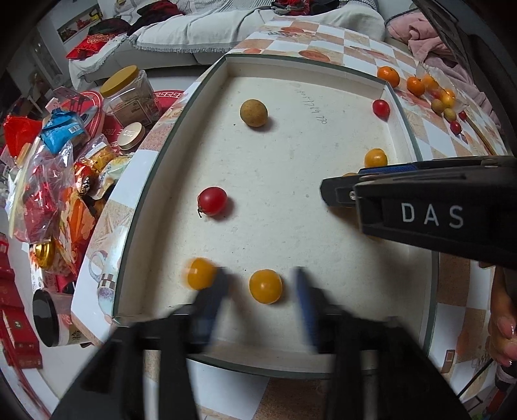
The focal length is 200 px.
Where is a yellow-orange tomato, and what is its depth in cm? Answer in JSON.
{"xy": [264, 282], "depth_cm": 11.1}
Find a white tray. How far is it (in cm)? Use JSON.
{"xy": [279, 225], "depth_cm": 14.0}
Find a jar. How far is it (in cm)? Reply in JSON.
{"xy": [130, 99], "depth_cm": 31.6}
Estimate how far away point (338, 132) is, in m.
0.169
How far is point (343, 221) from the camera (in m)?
0.140
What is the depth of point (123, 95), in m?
0.296
